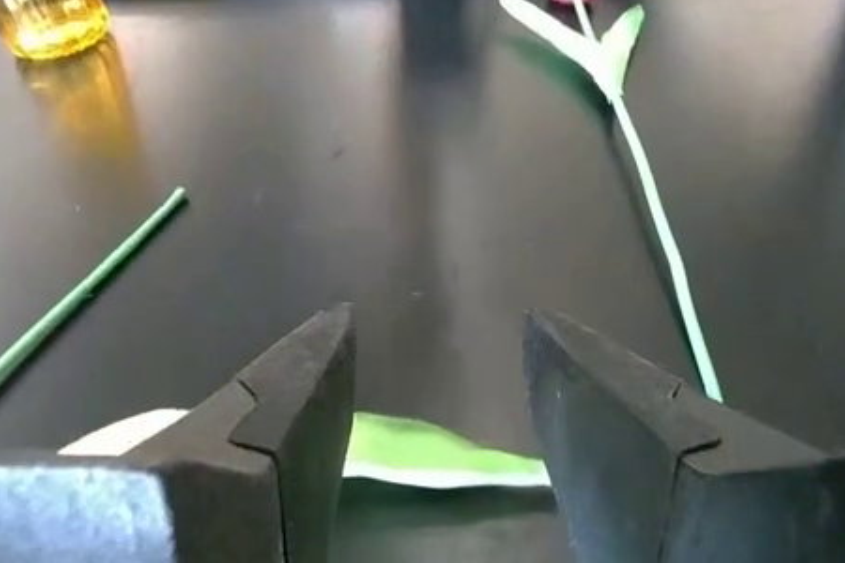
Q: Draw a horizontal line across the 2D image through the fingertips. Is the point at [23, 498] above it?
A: no
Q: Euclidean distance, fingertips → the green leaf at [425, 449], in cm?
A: ~7.4cm
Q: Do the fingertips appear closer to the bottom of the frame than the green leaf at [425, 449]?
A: no
